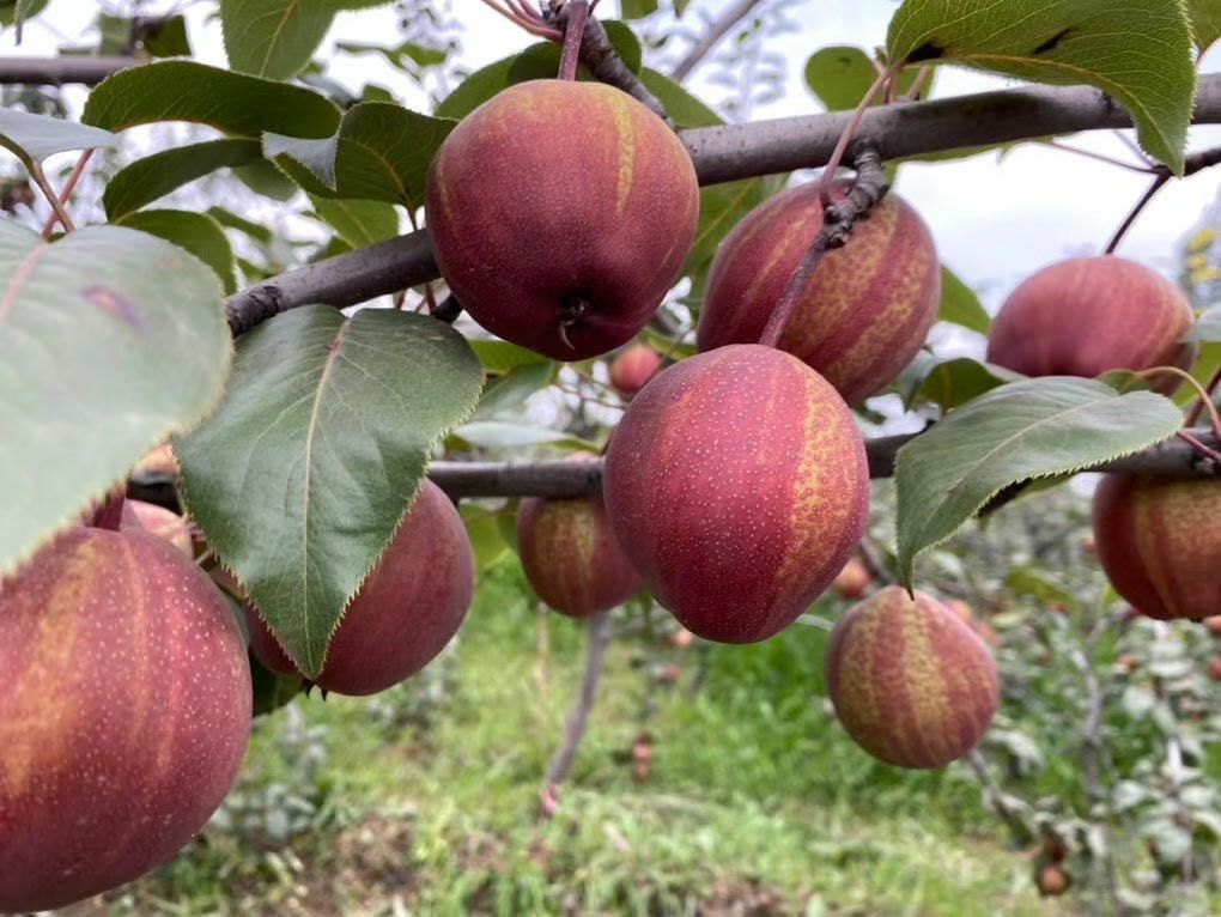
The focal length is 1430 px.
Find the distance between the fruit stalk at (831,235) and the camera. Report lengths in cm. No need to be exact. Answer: I'd estimate 39 centimeters.
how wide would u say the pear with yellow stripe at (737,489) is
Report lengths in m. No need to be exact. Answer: That'd be about 0.07 meters.
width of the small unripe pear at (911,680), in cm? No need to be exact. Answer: Something like 7 centimeters.
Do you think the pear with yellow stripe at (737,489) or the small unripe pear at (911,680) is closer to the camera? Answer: Going with the pear with yellow stripe.
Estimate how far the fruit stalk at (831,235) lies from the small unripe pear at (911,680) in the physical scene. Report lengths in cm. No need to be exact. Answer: About 23 centimeters, straight-line.
